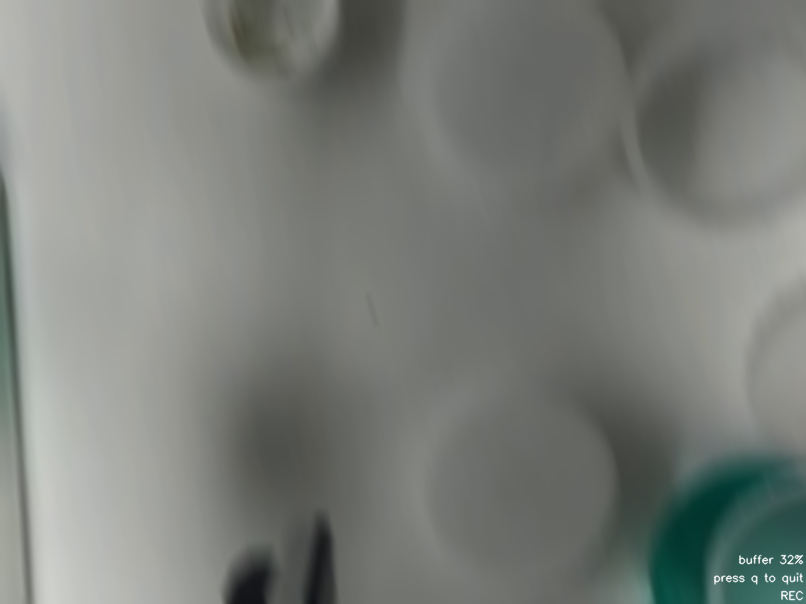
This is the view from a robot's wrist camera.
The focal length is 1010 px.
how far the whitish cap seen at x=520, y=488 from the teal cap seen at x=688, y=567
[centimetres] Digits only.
3.5
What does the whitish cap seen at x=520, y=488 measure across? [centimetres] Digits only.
3.9
